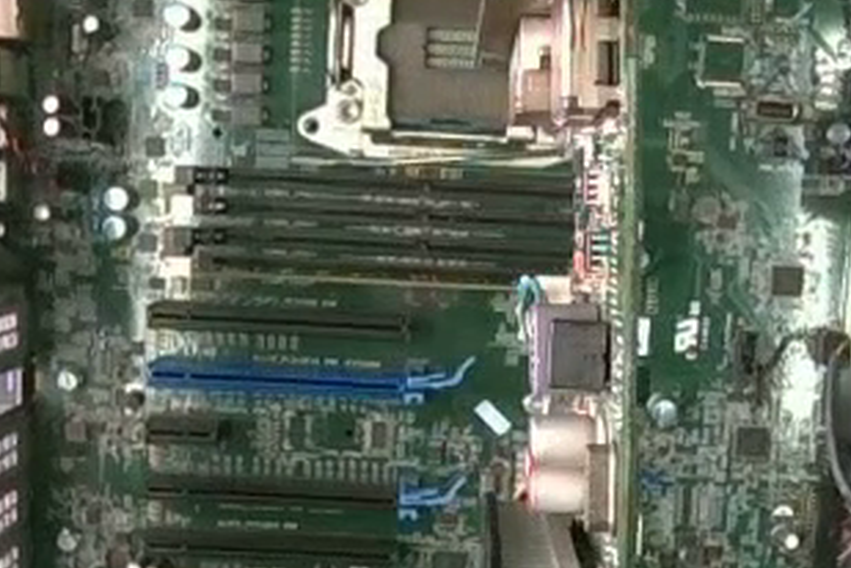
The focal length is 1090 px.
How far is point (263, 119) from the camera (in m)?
0.369
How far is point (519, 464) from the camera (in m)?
0.384
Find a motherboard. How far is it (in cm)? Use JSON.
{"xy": [370, 285], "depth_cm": 37.7}
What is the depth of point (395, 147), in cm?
37.2
